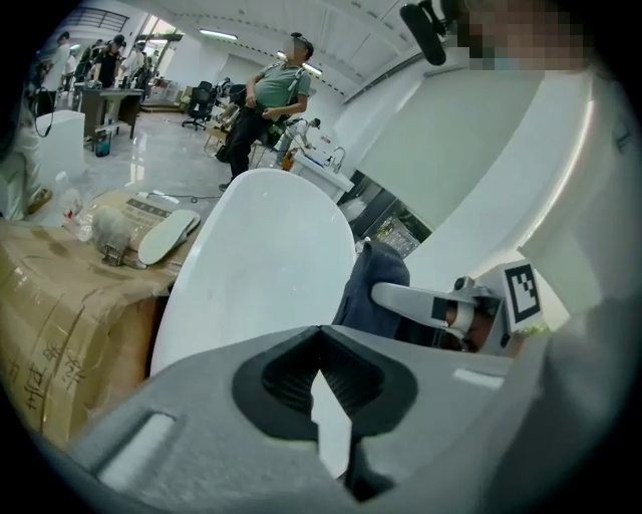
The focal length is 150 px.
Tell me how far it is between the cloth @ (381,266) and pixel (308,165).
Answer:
42.9 inches
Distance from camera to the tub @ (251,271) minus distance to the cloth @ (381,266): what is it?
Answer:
28.2 inches
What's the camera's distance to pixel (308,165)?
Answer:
39.5 inches
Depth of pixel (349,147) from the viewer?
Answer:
61.0 inches
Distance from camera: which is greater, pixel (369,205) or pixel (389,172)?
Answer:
pixel (369,205)
